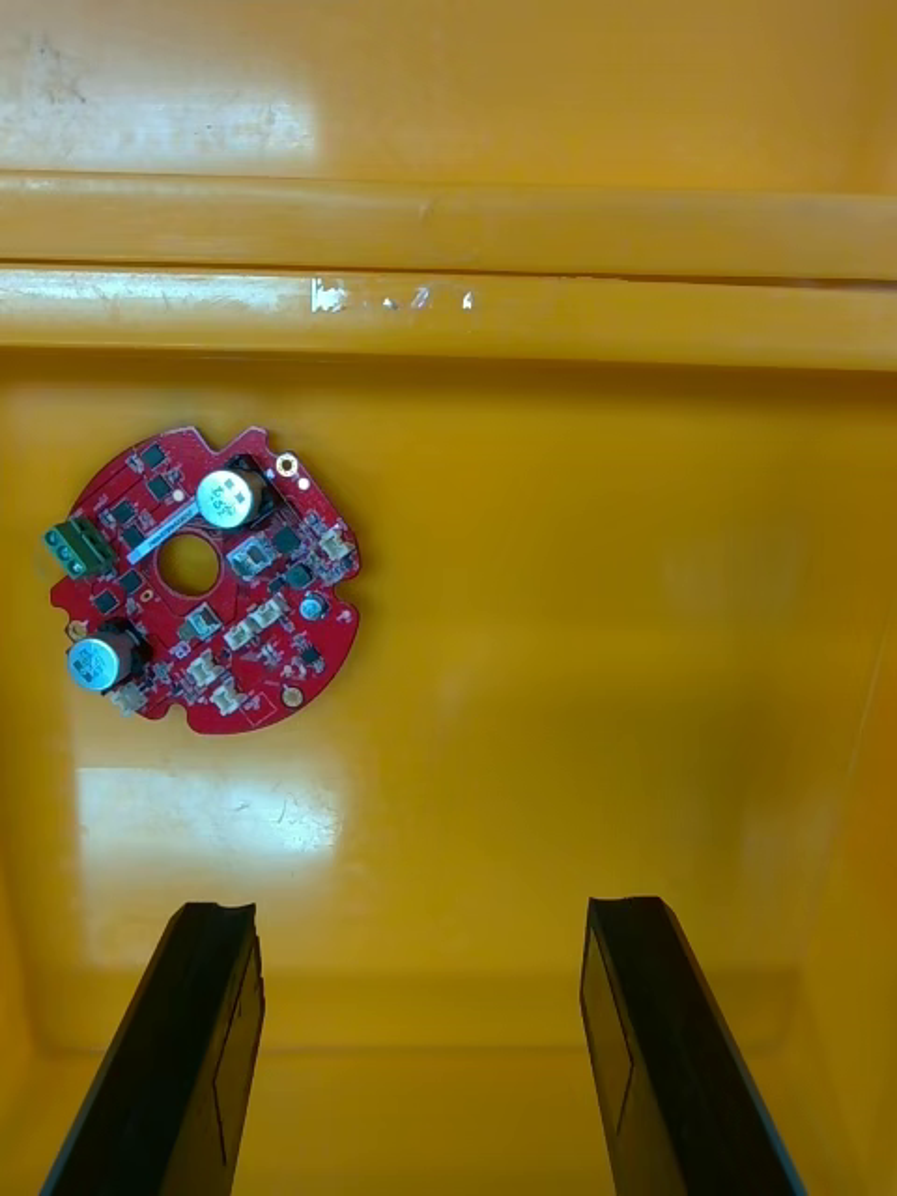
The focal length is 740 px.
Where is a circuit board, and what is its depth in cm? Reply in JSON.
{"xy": [271, 625], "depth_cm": 21.6}
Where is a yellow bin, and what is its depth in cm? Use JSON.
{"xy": [602, 387], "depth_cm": 20.9}
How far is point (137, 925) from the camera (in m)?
0.27
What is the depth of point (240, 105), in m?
0.19
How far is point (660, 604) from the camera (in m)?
0.23
